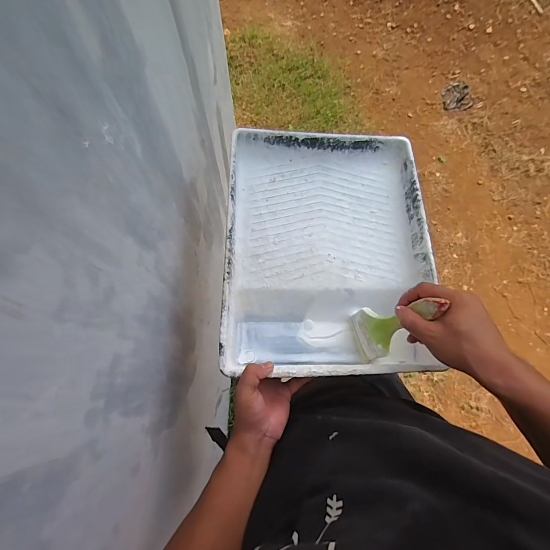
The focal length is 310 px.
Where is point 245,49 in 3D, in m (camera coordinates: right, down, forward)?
(-0.160, -1.220, 1.699)

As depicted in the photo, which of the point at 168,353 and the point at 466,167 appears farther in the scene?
the point at 466,167

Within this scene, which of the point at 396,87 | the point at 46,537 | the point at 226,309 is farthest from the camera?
the point at 396,87

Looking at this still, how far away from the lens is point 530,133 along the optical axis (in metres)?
1.60

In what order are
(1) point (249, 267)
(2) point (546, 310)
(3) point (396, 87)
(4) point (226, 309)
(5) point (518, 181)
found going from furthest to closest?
(3) point (396, 87)
(5) point (518, 181)
(2) point (546, 310)
(1) point (249, 267)
(4) point (226, 309)

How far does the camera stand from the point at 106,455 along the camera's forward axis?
276 mm

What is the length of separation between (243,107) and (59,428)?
161.8 cm

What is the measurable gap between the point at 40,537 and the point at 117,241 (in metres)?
0.21

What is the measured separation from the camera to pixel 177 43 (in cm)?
41.7

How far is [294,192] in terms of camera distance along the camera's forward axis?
0.49m

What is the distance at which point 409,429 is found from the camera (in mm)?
271

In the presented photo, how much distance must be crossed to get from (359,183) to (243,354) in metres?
0.32

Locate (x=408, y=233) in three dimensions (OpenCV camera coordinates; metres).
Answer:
(0.201, -0.063, 0.472)

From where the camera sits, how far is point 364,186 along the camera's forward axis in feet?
1.64

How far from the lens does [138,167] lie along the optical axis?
0.32 m

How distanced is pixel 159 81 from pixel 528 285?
5.674 ft

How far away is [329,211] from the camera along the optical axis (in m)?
0.48

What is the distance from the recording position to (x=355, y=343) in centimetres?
45.8

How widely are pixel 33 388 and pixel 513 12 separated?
8.490ft

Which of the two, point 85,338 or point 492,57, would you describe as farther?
point 492,57

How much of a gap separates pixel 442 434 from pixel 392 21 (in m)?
2.36

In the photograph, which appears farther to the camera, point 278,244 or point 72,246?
point 278,244

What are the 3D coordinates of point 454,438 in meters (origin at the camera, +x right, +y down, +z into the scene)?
(0.154, 0.141, 0.269)
